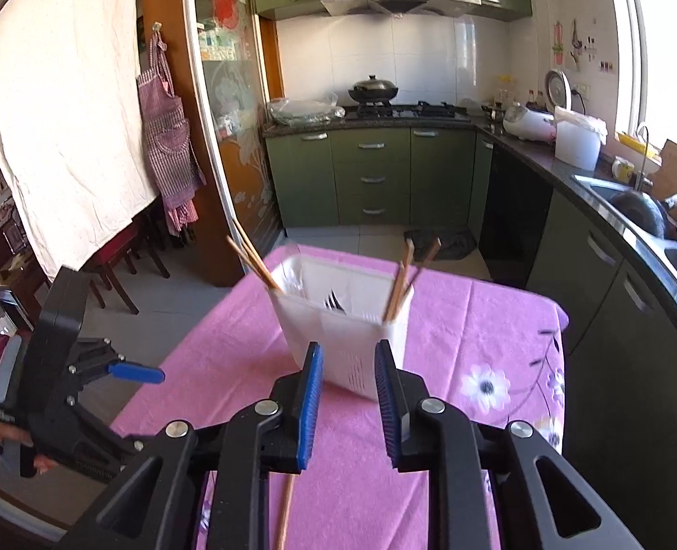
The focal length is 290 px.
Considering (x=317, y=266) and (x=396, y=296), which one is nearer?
(x=396, y=296)

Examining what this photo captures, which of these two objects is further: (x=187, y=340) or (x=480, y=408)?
(x=187, y=340)

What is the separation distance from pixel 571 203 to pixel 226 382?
970mm

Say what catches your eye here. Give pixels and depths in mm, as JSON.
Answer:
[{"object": "holder", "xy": [344, 291], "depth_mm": 320}]

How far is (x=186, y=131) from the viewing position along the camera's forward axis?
1084mm

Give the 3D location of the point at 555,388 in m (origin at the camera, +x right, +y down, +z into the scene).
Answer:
(0.299, 0.156, 0.302)

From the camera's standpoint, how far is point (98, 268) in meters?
1.35

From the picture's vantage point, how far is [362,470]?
27.2 centimetres

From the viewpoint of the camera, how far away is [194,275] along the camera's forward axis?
186.7 centimetres

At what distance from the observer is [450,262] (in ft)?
5.59

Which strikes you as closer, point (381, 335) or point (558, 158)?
point (381, 335)

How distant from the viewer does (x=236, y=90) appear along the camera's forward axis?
1.28 meters

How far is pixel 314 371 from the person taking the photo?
10.1 centimetres

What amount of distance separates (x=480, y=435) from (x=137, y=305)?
7.071 ft

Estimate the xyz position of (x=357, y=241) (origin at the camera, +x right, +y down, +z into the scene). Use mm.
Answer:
(125, -228, 1972)

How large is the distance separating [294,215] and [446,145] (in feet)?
3.59

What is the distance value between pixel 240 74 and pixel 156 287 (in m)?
1.51

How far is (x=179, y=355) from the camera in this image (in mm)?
426
